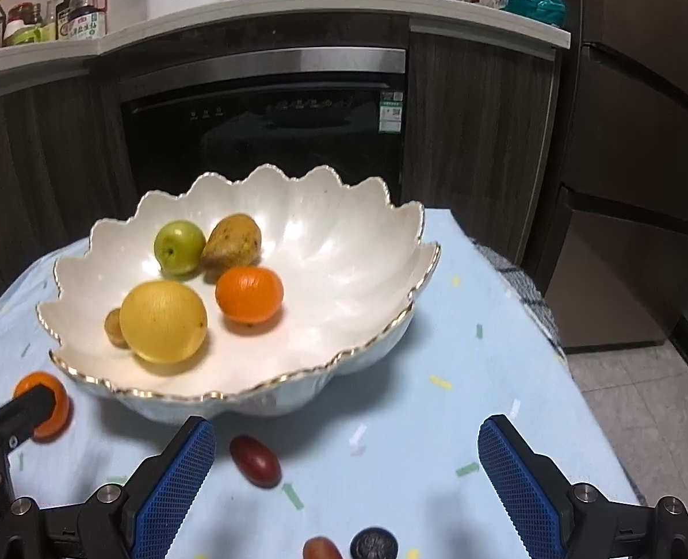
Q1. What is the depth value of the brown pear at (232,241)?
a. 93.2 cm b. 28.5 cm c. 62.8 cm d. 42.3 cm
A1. b.

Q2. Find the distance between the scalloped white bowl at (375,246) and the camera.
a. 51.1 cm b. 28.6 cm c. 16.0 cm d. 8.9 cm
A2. b.

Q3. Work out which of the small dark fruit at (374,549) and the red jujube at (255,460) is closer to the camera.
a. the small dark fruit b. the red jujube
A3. a.

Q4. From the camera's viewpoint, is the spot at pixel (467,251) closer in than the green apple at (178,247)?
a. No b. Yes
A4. a.

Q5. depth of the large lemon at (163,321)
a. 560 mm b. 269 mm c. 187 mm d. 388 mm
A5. c.

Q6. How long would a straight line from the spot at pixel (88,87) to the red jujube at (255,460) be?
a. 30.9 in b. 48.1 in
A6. a.

